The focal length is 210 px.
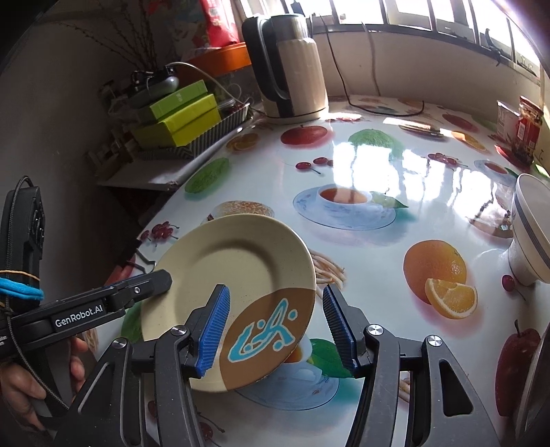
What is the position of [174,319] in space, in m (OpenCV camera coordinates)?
(-0.080, 0.069, 0.146)

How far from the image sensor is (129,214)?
868 mm

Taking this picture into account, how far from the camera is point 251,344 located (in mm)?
116

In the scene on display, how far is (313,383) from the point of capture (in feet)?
0.376

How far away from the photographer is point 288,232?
157mm

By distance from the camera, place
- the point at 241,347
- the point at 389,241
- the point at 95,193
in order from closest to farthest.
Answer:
the point at 241,347 < the point at 389,241 < the point at 95,193

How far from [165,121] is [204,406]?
0.470m

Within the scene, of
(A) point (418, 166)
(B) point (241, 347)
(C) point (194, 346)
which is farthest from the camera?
(A) point (418, 166)

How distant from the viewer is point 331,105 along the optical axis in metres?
0.423

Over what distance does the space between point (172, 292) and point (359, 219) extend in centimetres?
18.4

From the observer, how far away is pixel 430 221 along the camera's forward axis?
16.7 cm

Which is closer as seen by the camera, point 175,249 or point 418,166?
point 175,249

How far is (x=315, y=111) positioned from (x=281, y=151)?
147 millimetres

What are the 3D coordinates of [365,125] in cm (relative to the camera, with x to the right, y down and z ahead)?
(16.3, -19.4, 31.9)

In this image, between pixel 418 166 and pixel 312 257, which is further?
pixel 418 166

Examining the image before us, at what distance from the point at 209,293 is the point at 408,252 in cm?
16.9

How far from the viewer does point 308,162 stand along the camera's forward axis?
0.277 metres

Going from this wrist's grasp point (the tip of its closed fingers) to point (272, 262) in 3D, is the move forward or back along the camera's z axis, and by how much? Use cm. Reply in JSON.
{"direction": "forward", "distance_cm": 2.3}

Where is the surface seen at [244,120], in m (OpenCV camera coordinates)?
(-0.078, -0.289, 0.482)

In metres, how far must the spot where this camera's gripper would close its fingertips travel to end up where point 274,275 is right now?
0.018

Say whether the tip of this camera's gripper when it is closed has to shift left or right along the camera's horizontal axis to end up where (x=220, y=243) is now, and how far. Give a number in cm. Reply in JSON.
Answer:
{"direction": "left", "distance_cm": 4.8}

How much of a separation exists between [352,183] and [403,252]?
104 mm

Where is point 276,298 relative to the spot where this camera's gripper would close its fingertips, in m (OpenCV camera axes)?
(0.000, 0.006, 0.004)

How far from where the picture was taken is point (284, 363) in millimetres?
129

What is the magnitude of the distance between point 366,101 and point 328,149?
0.938 feet

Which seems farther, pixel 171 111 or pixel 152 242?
pixel 171 111

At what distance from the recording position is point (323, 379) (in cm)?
11.5
